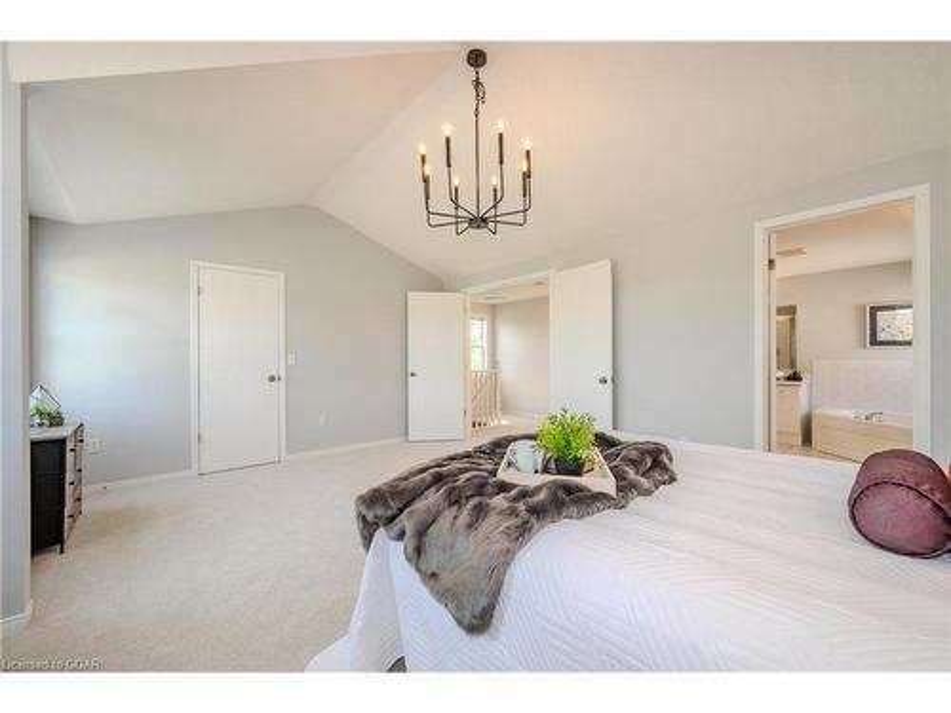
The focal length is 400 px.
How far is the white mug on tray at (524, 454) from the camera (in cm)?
136.7
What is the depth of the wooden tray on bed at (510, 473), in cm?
128.1
